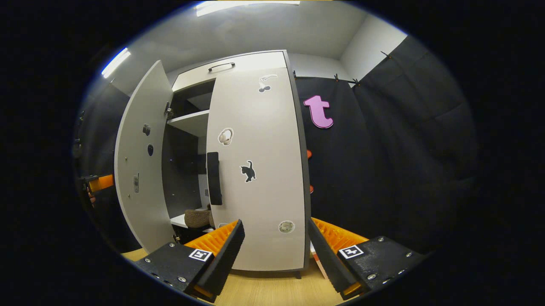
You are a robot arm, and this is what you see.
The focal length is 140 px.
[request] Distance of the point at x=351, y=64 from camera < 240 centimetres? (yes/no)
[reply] yes
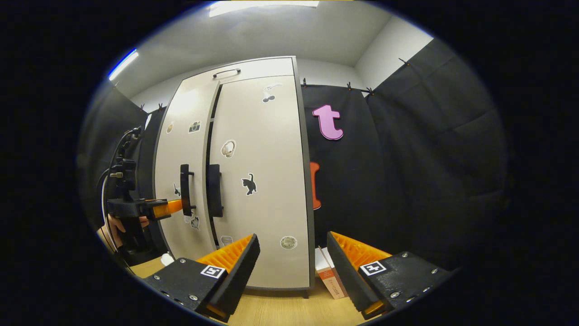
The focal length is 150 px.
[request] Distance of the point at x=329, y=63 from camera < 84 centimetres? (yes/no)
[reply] no
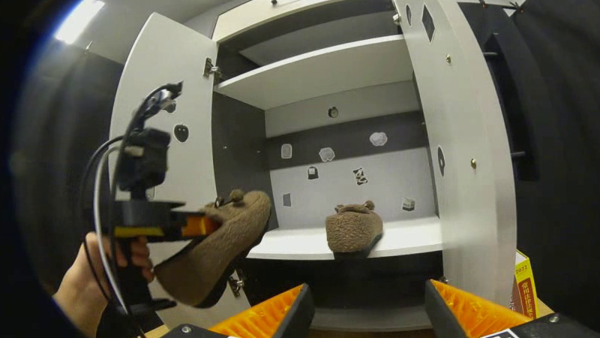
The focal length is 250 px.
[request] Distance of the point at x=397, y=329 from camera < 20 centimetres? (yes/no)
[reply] no
